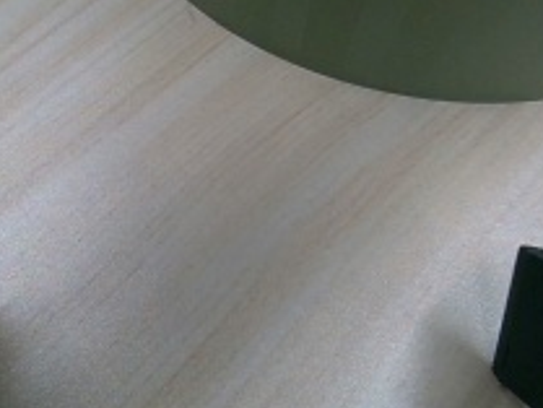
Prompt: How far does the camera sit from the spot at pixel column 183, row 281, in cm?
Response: Approx. 10.2 cm.

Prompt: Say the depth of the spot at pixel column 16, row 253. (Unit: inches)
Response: Approx. 3.9 in.

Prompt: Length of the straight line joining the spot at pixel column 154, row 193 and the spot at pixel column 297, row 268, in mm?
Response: Approx. 31 mm.

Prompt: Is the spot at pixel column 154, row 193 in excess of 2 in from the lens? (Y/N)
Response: Y.

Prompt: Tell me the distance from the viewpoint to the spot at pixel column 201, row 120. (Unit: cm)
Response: Approx. 12.0 cm.

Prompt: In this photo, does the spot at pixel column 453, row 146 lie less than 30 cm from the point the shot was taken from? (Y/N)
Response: Y.

